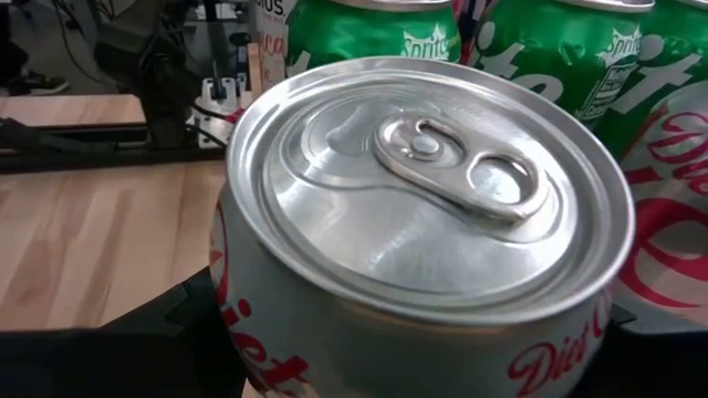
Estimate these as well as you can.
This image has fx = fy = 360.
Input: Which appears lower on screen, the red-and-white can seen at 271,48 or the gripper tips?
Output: the gripper tips
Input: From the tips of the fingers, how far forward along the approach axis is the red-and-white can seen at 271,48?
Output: 9.5 cm
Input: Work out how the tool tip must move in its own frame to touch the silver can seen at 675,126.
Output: 13.6 cm right, then 2.8 cm up, then 6.6 cm forward
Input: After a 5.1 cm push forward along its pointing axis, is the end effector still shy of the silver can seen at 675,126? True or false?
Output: true
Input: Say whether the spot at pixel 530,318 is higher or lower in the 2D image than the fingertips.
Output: lower
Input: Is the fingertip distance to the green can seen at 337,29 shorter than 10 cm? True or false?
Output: true
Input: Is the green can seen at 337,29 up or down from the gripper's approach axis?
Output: up
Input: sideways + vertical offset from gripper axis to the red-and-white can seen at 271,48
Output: 5.0 cm left, then 6.2 cm up
